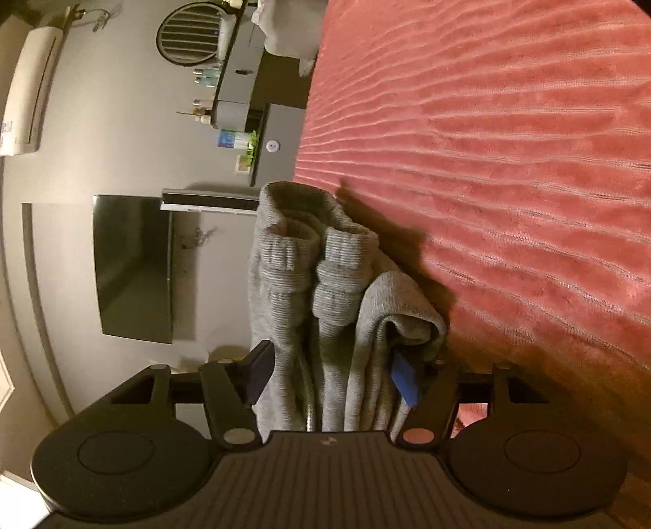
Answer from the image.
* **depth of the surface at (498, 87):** 12.0 centimeters
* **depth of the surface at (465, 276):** 14.6 centimeters
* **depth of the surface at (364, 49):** 28.2 centimeters
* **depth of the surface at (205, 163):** 166.4 centimeters
